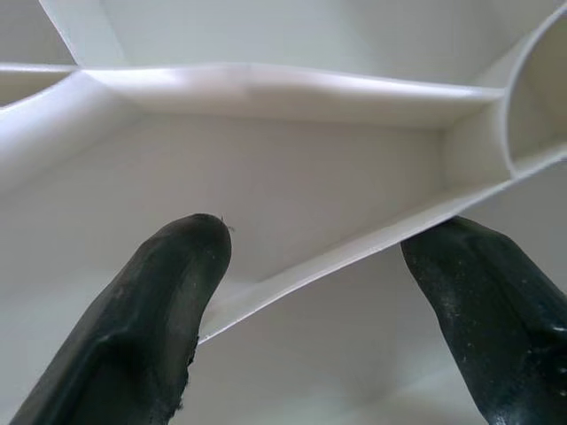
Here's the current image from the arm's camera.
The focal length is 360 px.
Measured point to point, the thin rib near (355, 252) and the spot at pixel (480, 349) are 35 mm apart.
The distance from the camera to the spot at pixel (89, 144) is 114 mm.
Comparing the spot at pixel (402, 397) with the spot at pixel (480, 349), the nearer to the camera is the spot at pixel (480, 349).
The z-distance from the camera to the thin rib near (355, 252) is 93 mm.
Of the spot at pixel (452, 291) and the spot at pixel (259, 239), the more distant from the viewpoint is the spot at pixel (259, 239).
